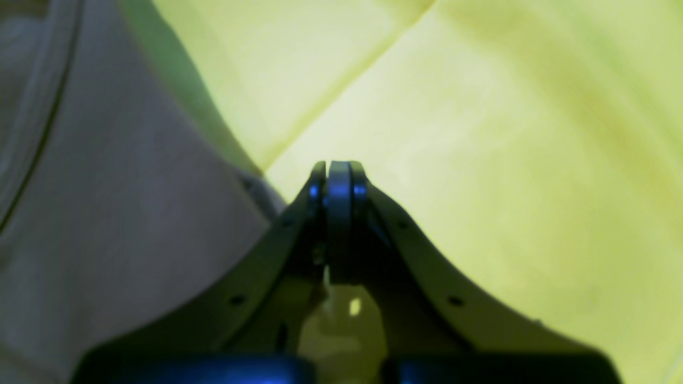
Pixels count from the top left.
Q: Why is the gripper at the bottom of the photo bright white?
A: It isn't; it's dark, nearly black.
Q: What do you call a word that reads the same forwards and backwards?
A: A palindrome.
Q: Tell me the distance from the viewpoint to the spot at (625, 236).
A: 14.3 centimeters
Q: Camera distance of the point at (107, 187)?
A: 13.5 centimeters
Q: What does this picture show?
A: A blurry close-up of a dark gripper in front of a yellow-green surface, with something grey on the left.
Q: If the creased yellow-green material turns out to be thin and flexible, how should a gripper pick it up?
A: Pinch a fold gently and lift slowly.
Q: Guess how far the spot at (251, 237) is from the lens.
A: 13.7 centimeters
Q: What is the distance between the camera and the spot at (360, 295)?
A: 13.0 centimeters
